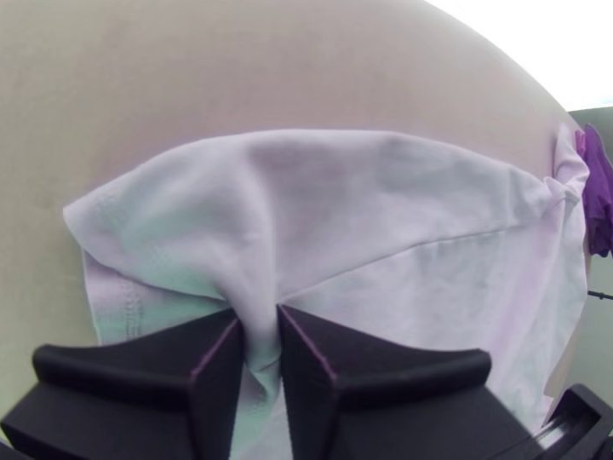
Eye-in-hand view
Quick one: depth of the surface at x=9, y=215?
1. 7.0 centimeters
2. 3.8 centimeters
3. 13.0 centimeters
1
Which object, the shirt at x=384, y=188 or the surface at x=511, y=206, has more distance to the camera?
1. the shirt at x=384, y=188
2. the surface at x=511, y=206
2
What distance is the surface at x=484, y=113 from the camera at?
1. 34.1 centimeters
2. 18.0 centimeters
2
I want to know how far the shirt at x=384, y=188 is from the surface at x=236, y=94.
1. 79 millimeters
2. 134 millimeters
1
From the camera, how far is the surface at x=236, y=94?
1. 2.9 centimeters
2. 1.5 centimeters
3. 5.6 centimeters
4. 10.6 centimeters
4
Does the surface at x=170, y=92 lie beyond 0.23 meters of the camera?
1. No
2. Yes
1
